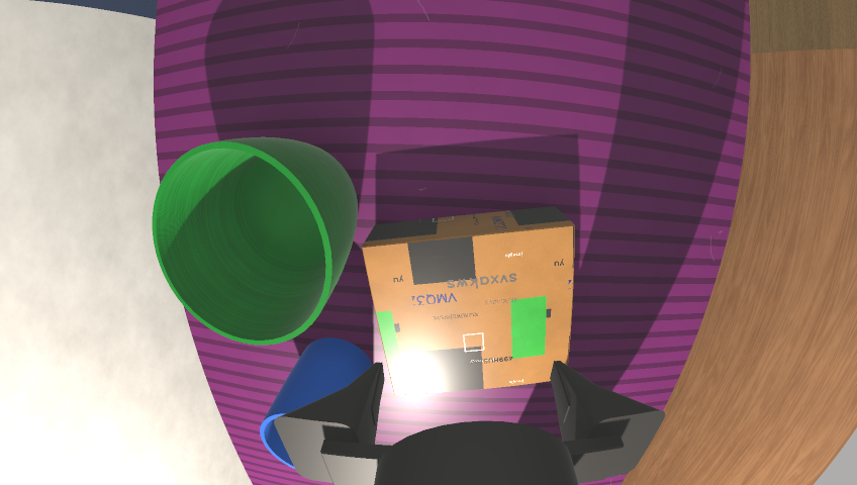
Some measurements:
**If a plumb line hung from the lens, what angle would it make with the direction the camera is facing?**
20°

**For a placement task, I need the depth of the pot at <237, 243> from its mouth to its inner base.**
11 cm

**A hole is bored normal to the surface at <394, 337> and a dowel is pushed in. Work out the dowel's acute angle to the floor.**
90°

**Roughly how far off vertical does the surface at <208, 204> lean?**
6°

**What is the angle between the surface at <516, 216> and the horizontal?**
90°

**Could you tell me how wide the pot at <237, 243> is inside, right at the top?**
13 cm

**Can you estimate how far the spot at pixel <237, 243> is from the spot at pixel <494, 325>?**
23 cm

